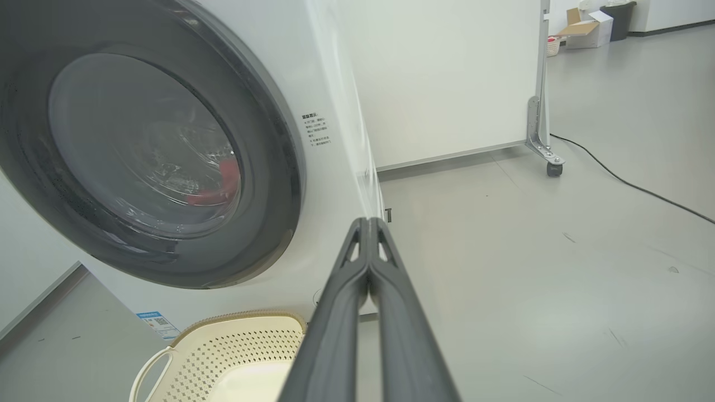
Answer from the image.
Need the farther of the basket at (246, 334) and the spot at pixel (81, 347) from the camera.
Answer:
The spot at pixel (81, 347) lies farther out.
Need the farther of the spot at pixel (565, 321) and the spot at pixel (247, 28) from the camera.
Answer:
The spot at pixel (565, 321) lies farther out.
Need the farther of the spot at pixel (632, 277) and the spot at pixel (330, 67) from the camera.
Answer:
The spot at pixel (632, 277) lies farther out.
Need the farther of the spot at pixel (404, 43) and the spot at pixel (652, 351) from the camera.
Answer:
The spot at pixel (404, 43) lies farther out.
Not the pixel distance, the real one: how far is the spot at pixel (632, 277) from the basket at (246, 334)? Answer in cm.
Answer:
Looks like 79.2 cm.
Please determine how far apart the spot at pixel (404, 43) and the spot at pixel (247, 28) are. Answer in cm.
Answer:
roughly 65.2 cm
